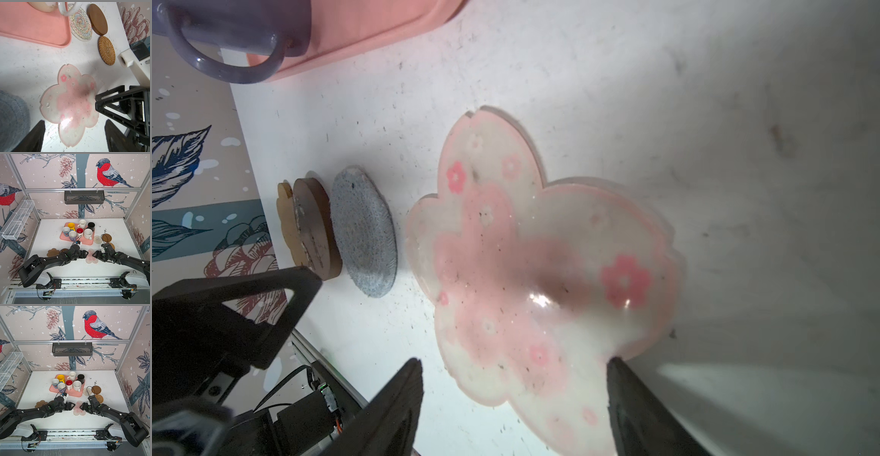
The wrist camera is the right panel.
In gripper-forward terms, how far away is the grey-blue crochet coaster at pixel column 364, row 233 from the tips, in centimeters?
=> 12.1 cm
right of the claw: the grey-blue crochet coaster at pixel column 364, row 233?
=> No
